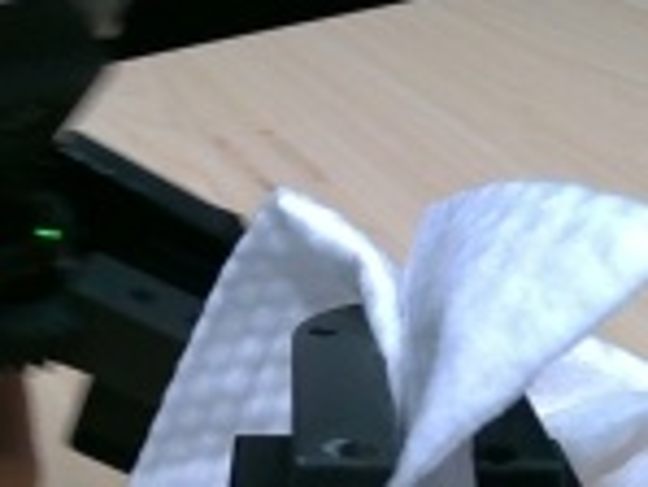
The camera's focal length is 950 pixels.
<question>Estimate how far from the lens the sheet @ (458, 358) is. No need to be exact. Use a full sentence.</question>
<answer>The distance from the camera to the sheet @ (458, 358) is 81mm.</answer>
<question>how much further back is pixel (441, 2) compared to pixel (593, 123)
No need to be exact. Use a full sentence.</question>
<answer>Depth-wise, pixel (441, 2) exceeds pixel (593, 123) by 143mm.</answer>
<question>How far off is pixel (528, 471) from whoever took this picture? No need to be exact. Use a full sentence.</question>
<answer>Pixel (528, 471) appears at a camera distance of 75mm.</answer>
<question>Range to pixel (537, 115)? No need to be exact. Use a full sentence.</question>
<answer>The estimated depth of pixel (537, 115) from the camera is 494mm.</answer>
